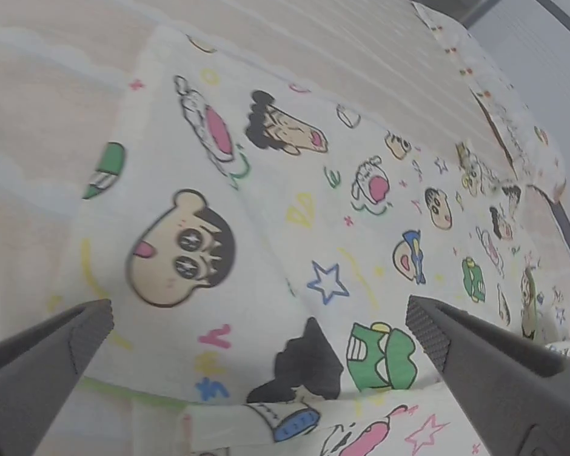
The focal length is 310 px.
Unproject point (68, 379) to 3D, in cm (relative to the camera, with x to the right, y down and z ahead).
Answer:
(-5.5, 4.3, 7.0)

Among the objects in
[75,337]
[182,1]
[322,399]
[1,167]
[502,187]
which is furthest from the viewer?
[502,187]

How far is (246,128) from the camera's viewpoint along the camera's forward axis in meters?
0.179

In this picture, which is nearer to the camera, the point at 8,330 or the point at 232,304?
the point at 8,330

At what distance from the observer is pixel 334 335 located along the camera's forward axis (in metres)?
0.164

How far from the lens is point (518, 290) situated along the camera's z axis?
0.353 metres

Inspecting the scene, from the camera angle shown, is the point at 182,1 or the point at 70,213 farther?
the point at 182,1

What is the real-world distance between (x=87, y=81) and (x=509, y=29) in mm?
1516

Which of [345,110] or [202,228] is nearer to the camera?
[202,228]

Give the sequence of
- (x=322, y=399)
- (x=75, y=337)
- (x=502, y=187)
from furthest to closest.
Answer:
1. (x=502, y=187)
2. (x=322, y=399)
3. (x=75, y=337)

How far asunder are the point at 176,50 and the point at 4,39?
0.100 metres

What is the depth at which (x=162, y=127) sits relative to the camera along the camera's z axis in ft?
0.457

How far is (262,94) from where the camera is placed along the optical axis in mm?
195

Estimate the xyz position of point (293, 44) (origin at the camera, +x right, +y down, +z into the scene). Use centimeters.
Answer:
(1.1, -17.5, 26.9)

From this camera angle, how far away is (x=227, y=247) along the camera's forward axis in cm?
13.5

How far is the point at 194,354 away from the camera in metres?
0.113

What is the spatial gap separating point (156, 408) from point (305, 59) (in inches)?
11.22

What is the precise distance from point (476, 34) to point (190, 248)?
1.549m

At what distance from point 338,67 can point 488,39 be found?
1.257 meters

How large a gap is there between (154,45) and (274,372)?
18.1 centimetres

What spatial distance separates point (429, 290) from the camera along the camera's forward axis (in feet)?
0.758

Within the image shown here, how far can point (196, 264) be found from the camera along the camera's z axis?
0.412ft

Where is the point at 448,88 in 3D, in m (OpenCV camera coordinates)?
(0.365, -0.285, 0.600)
